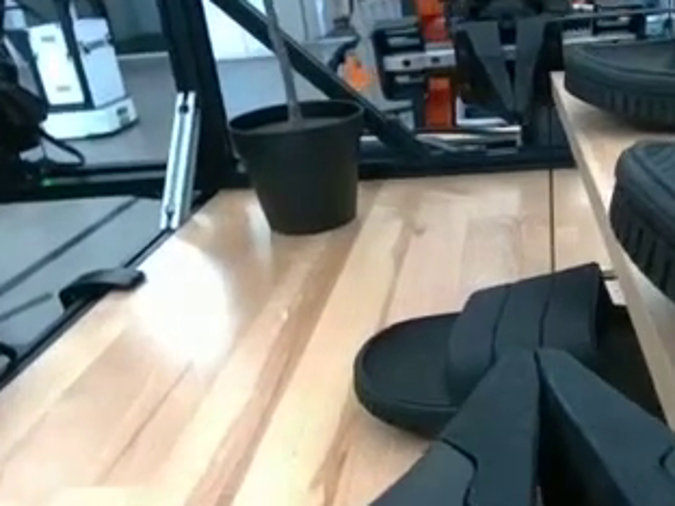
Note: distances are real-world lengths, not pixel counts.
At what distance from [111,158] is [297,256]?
3.680 m

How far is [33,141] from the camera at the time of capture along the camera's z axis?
0.836m

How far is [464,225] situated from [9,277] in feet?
8.709

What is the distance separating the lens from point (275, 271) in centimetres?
56.1

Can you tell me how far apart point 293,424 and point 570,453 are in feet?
1.023

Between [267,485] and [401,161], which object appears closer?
[267,485]

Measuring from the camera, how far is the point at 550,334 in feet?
1.020

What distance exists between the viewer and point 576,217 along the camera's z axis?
0.569 meters

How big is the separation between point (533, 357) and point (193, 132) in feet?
2.196

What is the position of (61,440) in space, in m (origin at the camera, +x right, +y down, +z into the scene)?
(-0.144, 0.100, 0.403)

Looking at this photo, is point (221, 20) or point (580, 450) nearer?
point (580, 450)

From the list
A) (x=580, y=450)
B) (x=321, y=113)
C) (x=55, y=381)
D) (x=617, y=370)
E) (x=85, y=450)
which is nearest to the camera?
(x=580, y=450)

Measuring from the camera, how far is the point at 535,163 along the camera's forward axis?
0.694 meters

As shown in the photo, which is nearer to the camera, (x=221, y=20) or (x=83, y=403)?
(x=83, y=403)

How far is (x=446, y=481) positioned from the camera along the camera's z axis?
6.3 cm

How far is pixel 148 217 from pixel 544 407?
68.2 cm

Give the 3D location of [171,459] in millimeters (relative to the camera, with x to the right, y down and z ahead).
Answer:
(-80, 104, 369)

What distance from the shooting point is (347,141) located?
60.6 centimetres

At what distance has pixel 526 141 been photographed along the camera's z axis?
0.715m

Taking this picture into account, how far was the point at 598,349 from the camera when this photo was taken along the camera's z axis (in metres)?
0.301

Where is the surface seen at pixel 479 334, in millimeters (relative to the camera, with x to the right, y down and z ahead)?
(69, 39, 331)

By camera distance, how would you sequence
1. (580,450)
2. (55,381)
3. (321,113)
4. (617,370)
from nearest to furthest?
(580,450), (617,370), (55,381), (321,113)

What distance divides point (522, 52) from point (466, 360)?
0.218 meters
